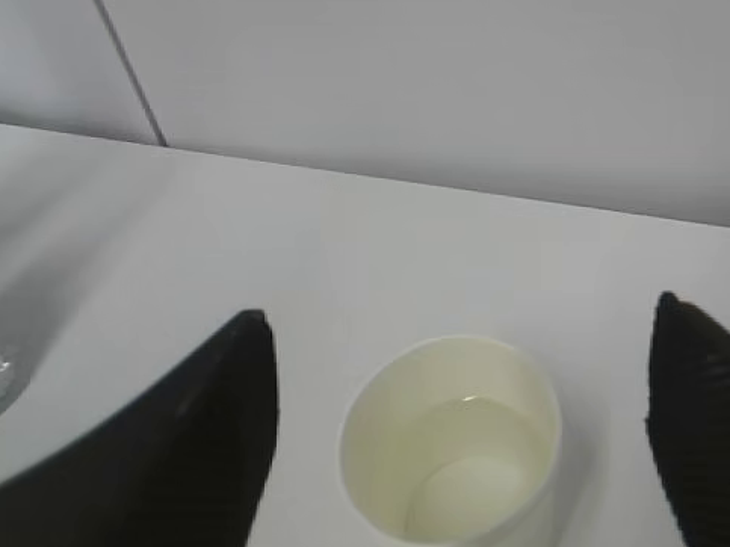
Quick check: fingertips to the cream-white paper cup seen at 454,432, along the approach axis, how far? 131 mm more.
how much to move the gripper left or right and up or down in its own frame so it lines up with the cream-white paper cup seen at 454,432 It's 1 mm to the left and 139 mm down.
